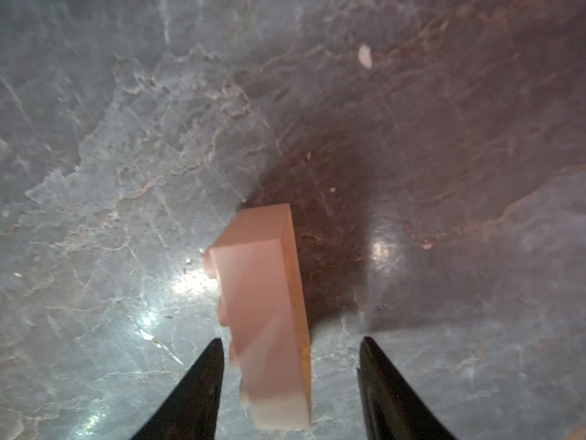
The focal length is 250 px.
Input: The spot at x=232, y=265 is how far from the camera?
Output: Approx. 6.5 cm.
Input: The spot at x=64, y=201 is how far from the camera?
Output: Approx. 9.5 cm.
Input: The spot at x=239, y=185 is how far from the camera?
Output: Approx. 8.9 cm.
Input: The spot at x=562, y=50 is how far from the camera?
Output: Approx. 7.2 cm.
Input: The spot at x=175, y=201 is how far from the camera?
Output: Approx. 9.2 cm.
